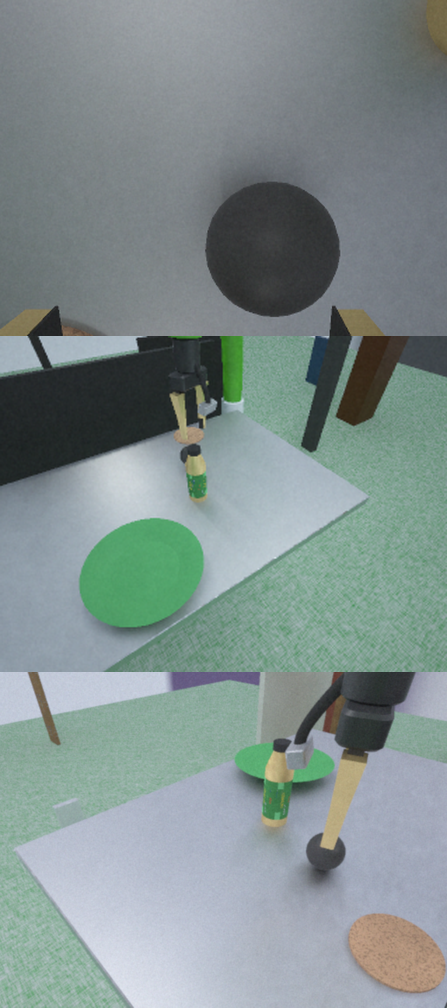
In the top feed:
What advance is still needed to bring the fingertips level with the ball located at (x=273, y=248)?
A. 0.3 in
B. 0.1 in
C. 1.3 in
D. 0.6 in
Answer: C
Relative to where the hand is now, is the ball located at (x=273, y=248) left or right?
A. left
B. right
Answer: B
